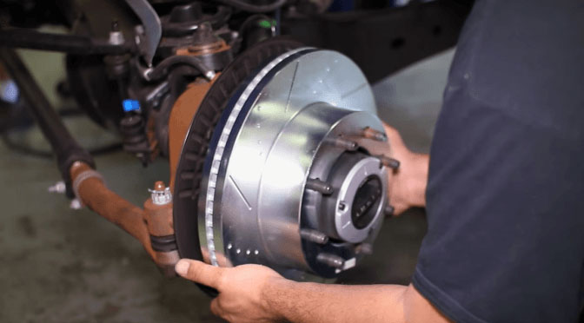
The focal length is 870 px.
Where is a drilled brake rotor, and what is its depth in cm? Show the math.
Pixel: (283, 166)
Edges: (254, 261), (318, 49)
Apparent span = sqrt((318 - 254)**2 + (261 - 49)**2) = 221 px
Actual span ~ 31.0 cm
Distance from the camera = focal length * actual span / apparent span = 870 * 31.0 / 221 = 122.0 cm
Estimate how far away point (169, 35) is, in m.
1.346
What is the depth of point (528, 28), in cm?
91.2
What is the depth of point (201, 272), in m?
1.192
